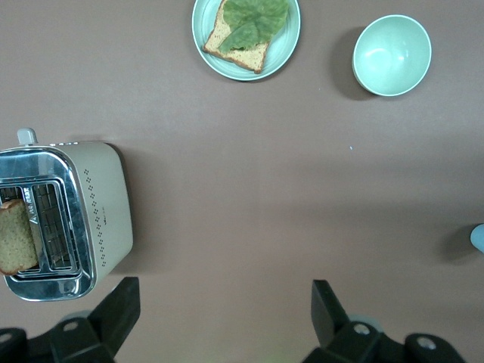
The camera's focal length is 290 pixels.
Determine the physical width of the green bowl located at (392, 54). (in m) 0.134
